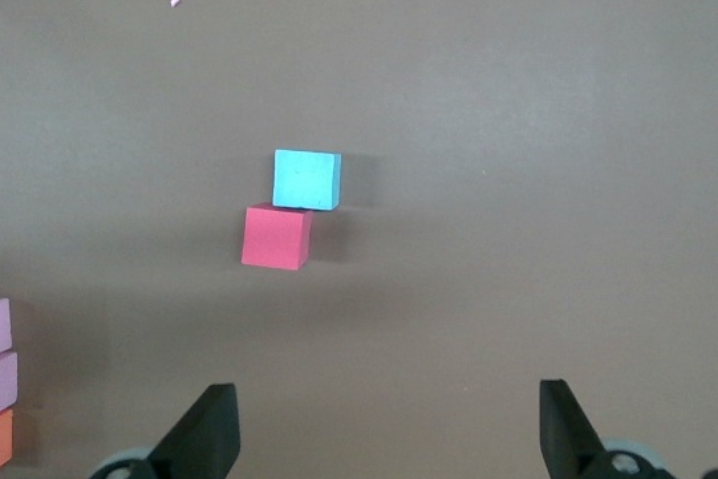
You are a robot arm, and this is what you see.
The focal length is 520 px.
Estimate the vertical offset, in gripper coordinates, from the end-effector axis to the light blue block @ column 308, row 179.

1.5 inches up.

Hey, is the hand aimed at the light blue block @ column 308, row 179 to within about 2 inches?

No.

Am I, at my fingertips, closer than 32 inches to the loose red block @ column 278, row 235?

Yes.

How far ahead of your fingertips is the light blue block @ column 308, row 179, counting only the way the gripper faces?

Approximately 14.7 inches.

